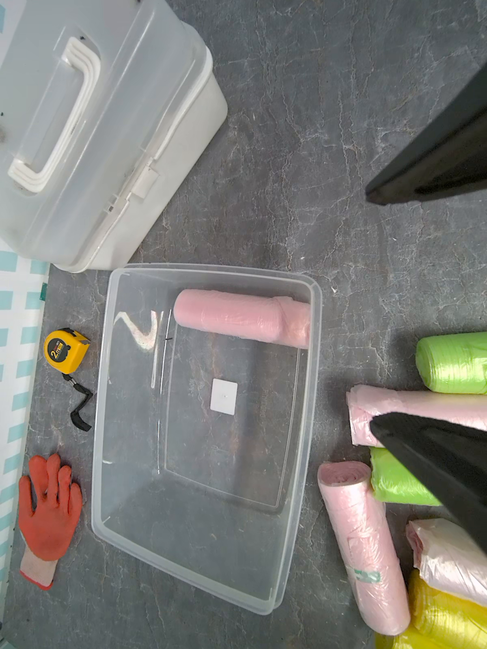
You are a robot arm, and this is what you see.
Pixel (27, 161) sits 25 centimeters from the camera.
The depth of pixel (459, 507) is 6 centimeters.
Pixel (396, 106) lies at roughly 27 centimeters from the camera.
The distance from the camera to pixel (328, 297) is 30 centimeters.
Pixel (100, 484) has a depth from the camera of 30 centimeters.
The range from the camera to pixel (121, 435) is 32 centimeters.
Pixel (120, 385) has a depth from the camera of 31 centimeters.
